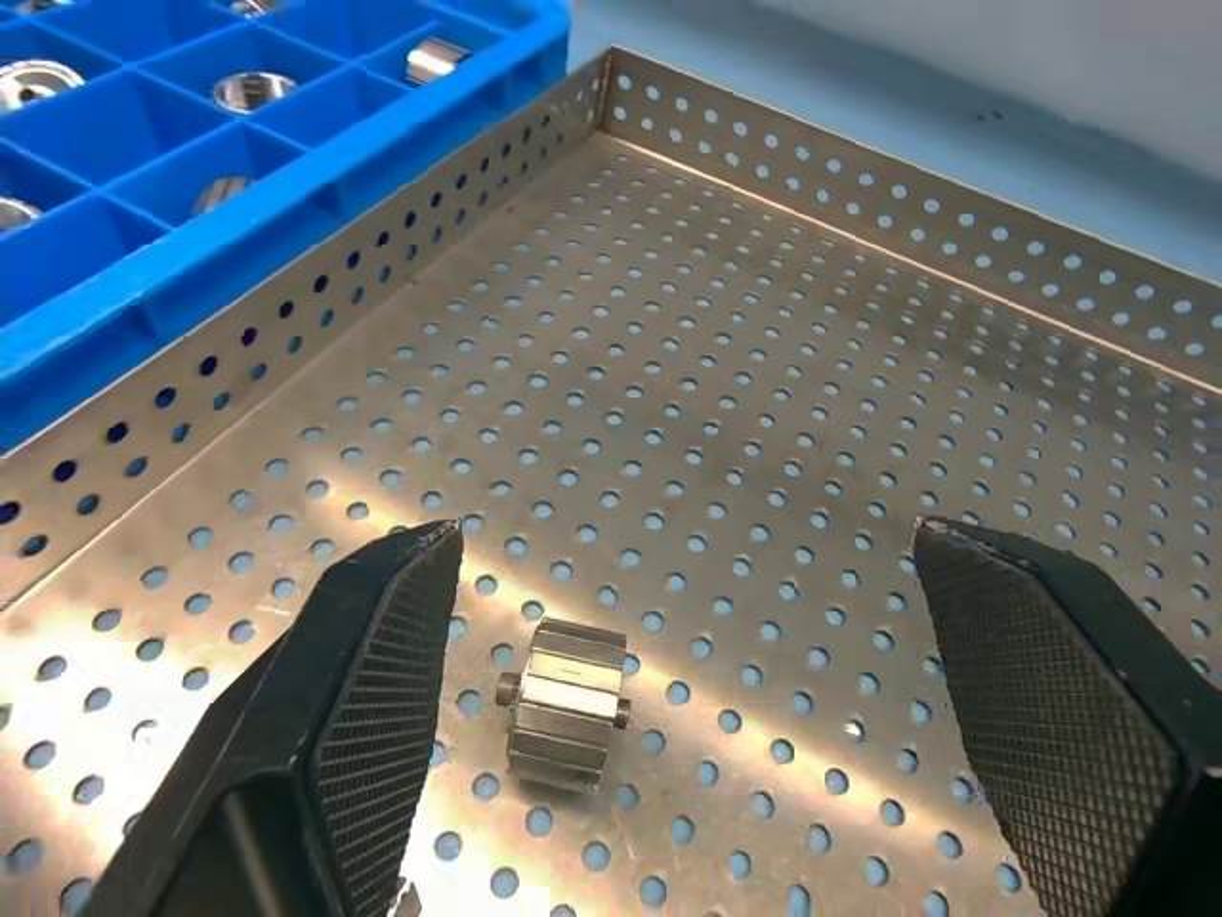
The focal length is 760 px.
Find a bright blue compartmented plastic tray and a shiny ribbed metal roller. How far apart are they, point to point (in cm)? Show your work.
Bright blue compartmented plastic tray: at (117, 272), depth ≈ 21.5 cm
Shiny ribbed metal roller: at (566, 705), depth ≈ 17.2 cm
Offset in the image plane ≈ 17.0 cm
Depth offset = 21.5 - 17.2 = 4.3 cm
Straight-line distance = √(offset in the image plane² + depth offset²) = √(17.0² + 4.3²) = 17.5 cm
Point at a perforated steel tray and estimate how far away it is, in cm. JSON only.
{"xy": [676, 339], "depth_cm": 30.7}
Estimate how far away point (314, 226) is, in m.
0.26
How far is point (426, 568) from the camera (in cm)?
8.8
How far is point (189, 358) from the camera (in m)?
0.22
